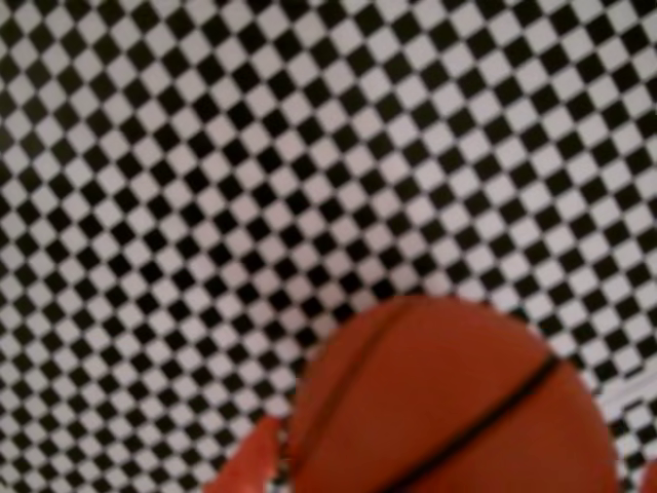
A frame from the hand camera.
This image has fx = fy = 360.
If I'm looking through this camera, how far away is the spot at (87, 238)?
Approx. 10.9cm.

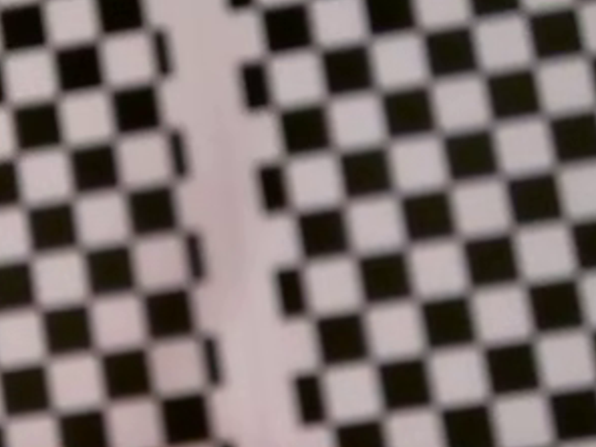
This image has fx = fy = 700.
If I'm looking through this camera, how far away is the pale seam strip seen at (202, 129)?
Approx. 9.0cm.

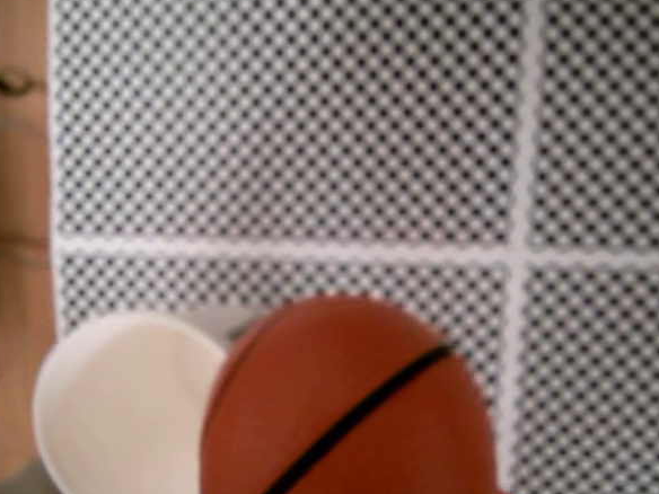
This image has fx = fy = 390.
If I'm looking through this camera, how far away is the spot at (495, 203)?
Approx. 22.8cm.

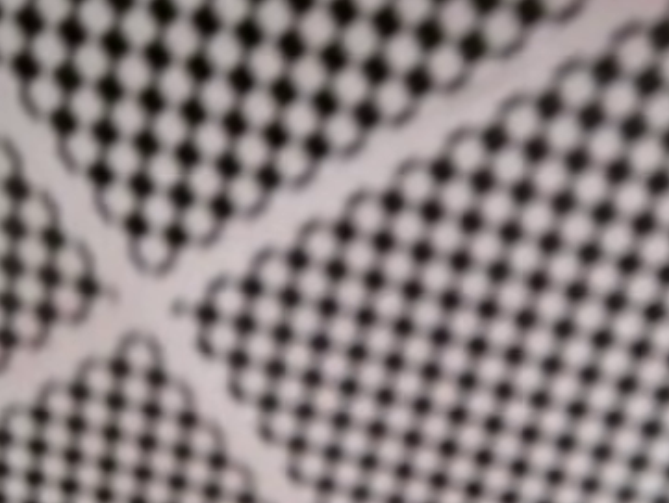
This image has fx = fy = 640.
If I'm looking through this camera, how far away is the spot at (267, 273)?
Approx. 16.2cm.

